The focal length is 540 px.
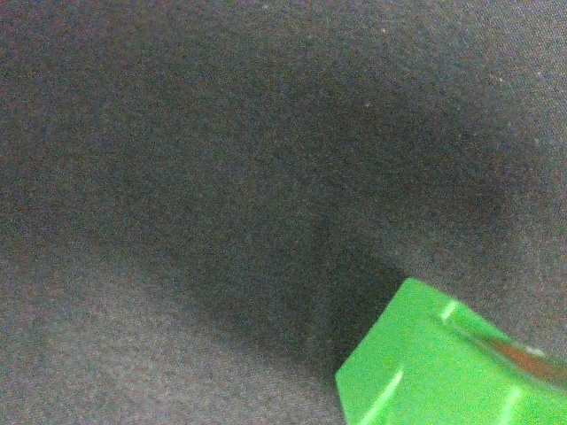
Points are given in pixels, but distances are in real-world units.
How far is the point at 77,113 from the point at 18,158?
0.060 feet

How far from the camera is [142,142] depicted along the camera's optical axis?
13.2cm

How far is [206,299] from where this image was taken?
0.132m

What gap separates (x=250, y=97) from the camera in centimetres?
13.2

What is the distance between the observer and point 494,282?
0.130 metres

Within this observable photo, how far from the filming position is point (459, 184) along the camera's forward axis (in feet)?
0.428

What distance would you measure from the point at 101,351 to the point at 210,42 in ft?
0.263

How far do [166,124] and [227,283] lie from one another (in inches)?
1.65

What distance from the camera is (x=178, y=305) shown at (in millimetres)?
132

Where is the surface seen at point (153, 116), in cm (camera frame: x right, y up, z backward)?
(-3.2, 2.4, -13.2)

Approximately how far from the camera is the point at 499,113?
0.130 m

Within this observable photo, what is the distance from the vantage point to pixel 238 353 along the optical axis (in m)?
0.132

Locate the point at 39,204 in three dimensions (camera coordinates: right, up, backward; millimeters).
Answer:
(-60, 2, -133)

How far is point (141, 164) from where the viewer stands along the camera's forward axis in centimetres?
13.2

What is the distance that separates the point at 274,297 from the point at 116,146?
0.053 meters

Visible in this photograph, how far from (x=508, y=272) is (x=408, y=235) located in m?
0.025

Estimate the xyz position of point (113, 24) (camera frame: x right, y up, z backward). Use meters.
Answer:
(-0.042, 0.046, -0.132)

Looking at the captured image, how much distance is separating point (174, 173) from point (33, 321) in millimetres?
50
